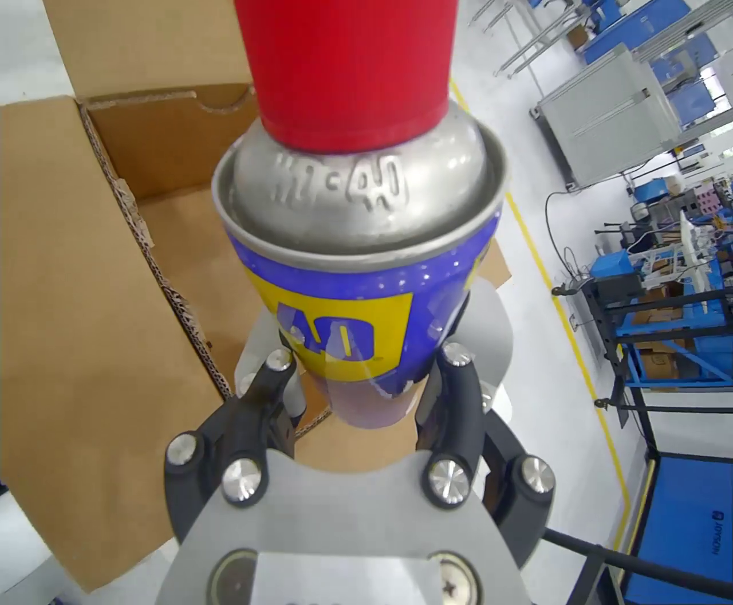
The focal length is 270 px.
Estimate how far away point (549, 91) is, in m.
2.976
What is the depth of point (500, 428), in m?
0.079
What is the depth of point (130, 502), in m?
0.150
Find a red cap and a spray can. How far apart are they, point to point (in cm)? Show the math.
Red cap: pixel (350, 67), depth ≈ 4.0 cm
Spray can: pixel (366, 268), depth ≈ 5.0 cm
Gap across the image ≈ 3.0 cm
Depth gap = 5.0 - 4.0 = 1.0 cm
Distance = √(gap across the image² + depth gap²) = √(3.0² + 1.0²) = 3.2 cm
